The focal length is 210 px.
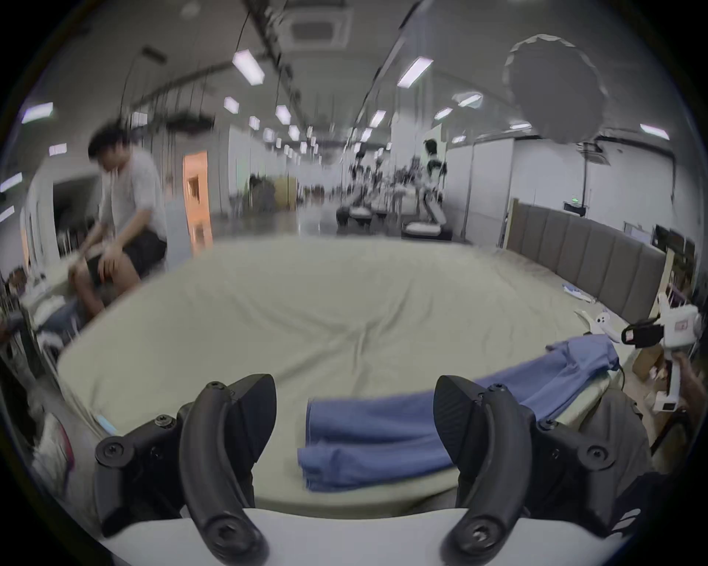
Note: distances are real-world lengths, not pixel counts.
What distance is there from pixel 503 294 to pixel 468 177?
11.649ft

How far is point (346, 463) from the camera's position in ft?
0.550

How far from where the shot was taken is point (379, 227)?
4291mm

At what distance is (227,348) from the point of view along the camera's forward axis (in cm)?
32.6

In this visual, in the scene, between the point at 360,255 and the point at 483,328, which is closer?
the point at 483,328

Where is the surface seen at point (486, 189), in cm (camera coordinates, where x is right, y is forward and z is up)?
(208.4, 266.0, 148.7)

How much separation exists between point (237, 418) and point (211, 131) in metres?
8.219

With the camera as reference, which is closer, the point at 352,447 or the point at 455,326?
the point at 352,447

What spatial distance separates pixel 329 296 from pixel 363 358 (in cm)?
22.6

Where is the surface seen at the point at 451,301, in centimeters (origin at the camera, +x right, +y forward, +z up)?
(25.7, 51.5, -4.6)

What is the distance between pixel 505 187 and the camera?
224.6 centimetres

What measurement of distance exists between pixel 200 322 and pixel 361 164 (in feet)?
13.158

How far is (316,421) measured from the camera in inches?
8.08

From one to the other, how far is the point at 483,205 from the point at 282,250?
10.736 ft

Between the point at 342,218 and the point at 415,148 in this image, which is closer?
the point at 342,218

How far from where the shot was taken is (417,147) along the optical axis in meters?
5.173

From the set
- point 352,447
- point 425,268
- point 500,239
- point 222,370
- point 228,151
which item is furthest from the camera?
point 228,151

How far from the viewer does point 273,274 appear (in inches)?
25.53

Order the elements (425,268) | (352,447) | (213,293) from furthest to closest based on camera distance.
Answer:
(425,268)
(213,293)
(352,447)

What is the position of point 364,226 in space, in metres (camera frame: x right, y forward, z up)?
(0.197, 3.928, 1.097)

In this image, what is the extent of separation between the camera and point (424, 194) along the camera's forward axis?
8.572 feet

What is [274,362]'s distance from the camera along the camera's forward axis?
310 millimetres

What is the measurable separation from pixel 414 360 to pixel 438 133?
4252 millimetres
